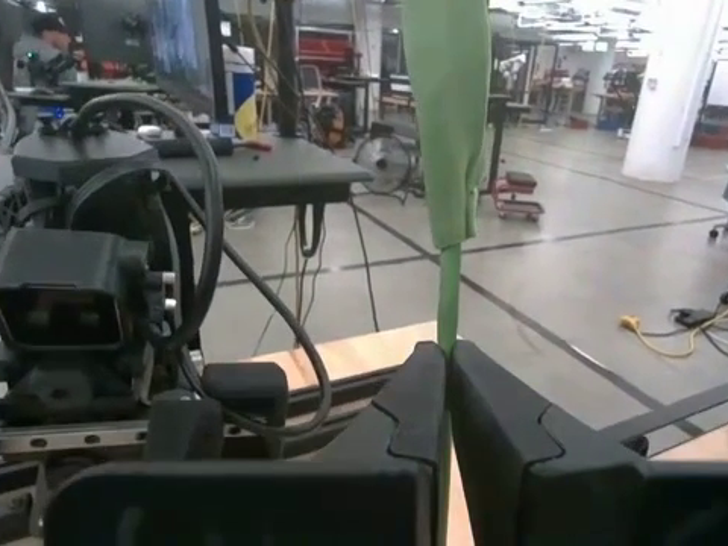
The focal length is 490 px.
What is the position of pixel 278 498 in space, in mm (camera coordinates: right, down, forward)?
(-6, 16, 36)

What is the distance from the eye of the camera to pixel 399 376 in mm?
85

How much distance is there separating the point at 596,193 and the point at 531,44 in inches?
67.27

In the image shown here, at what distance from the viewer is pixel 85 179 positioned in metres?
0.243

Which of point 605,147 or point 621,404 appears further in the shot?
point 605,147

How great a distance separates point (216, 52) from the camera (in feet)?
2.147

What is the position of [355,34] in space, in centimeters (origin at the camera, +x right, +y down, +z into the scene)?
(-7.2, -230.1, 473.9)

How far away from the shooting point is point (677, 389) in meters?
2.023

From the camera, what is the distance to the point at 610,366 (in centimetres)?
216.8

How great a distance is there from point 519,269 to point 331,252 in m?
1.249

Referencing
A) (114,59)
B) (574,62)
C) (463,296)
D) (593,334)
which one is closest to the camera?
(593,334)

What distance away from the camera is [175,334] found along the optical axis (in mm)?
241

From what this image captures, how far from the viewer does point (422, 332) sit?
0.663 metres

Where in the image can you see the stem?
[445, 244]

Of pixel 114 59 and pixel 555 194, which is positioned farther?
pixel 555 194

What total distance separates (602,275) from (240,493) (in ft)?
11.317

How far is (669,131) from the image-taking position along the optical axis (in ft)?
15.280

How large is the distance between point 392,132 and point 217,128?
150.48 inches
